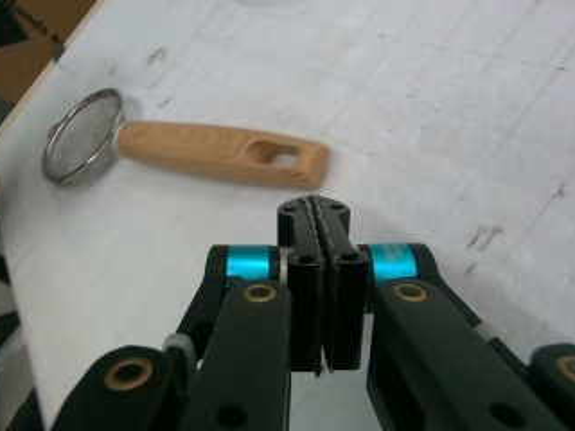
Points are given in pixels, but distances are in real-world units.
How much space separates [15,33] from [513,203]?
27.3 cm

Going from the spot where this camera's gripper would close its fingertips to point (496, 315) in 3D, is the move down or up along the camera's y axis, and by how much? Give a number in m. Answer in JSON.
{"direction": "down", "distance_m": 0.018}

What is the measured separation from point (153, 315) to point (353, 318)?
110 mm

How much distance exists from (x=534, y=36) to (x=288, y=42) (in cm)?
10.5

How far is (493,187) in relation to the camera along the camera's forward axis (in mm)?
112

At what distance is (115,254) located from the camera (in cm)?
19.1

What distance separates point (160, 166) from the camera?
0.203 meters

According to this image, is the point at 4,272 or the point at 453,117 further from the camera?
the point at 4,272

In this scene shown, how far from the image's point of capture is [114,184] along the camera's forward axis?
0.220m

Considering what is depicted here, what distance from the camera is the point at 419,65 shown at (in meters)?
0.144

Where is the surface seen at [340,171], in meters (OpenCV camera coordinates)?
(0.019, -0.016, 0.141)

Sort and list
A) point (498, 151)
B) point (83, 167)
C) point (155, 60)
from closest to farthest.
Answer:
point (498, 151) < point (83, 167) < point (155, 60)

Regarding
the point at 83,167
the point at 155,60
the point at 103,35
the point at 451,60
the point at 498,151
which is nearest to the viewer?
the point at 498,151

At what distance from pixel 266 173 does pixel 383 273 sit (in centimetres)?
8.3

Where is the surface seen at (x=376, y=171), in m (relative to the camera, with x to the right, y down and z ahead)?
(0.030, -0.015, 0.134)

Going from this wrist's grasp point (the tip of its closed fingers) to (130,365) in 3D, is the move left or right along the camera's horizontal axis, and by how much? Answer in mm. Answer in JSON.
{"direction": "left", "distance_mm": 25}

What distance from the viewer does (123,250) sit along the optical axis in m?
0.188

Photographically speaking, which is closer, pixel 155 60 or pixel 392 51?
pixel 392 51

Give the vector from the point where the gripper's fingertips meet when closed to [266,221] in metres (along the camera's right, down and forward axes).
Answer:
(-0.011, -0.004, 0.036)

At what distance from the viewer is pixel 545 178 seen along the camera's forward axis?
10.6 cm

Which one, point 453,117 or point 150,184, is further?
point 150,184

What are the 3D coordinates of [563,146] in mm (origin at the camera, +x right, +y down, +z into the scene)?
(74, -19, 107)

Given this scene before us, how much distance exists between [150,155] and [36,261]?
11.2cm

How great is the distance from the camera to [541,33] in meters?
0.125

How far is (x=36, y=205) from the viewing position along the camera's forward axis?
262mm

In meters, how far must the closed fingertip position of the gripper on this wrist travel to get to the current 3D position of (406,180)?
0.041

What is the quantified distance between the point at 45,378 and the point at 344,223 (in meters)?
0.170
